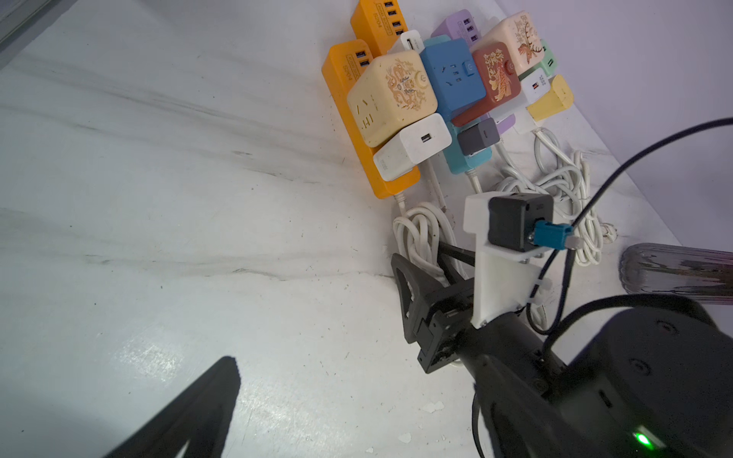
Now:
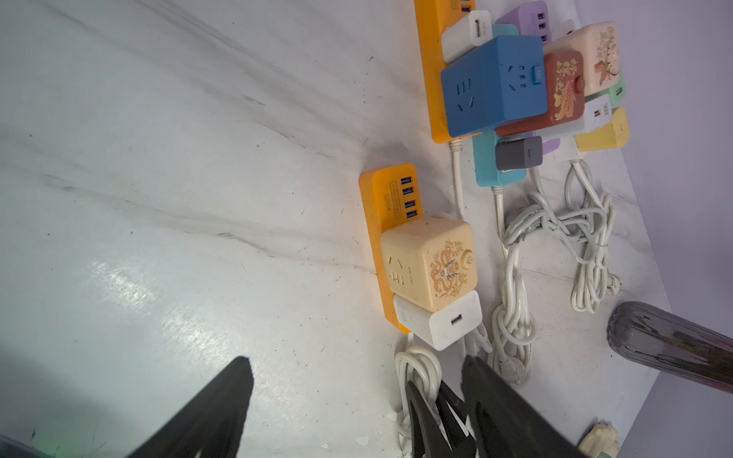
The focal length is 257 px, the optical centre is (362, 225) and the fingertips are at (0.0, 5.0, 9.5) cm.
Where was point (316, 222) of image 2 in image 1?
[316, 241]
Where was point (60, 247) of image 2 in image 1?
[106, 312]
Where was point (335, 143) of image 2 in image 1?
[317, 170]
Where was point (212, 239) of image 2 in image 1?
[229, 276]
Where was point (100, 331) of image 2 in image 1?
[149, 379]
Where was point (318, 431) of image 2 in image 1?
[360, 436]
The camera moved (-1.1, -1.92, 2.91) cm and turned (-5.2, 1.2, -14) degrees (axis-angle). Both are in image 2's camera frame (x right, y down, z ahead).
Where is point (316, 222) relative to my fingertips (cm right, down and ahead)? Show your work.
In image 1: (316, 241)
Lens distortion: small, but non-square pixels can throw off triangulation
Depth: about 24.5 cm
Right of the camera = (x - centre x) * depth / focal length = (316 - 362) * 24.5 / 257 = -4.4 cm
Down from the camera = (y - centre y) * depth / focal length = (222 - 225) * 24.5 / 257 = -0.3 cm
From the fingertips = (right, down, depth) - fingertips = (-4.4, -0.3, 24.5) - (0.0, 5.0, 9.5) = (-4.4, -5.3, 15.0) cm
If I closed now, would that point be between the fingertips? no
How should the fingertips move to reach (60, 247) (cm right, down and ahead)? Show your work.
In image 1: (106, 312)
Lens distortion: small
With the camera's turn undone = (106, 312) rotated by (5.2, -1.2, 14) degrees = (88, 224)
Disparity in x = 88 - 60 = 28 px
Pixels from centre = 88 - 362 = -274 px
Depth = (focal length * move right - pixels from centre * move ahead) / disparity = (257 * (-1.1) - (-274) * 2.91) / 28 = (-282.7 - (-797.34)) / 28 = 514.64 / 28 = 18.4 cm
Right of the camera = (x - centre x) * depth / focal length = (60 - 362) * 18.4 / 257 = -21.6 cm
Down from the camera = (y - centre y) * depth / focal length = (247 - 225) * 18.4 / 257 = 1.6 cm
From the fingertips = (right, down, depth) - fingertips = (-21.6, 1.6, 18.4) - (0.0, 5.0, 9.5) = (-21.6, -3.4, 8.9) cm
If I closed now, would that point be between the fingertips? no
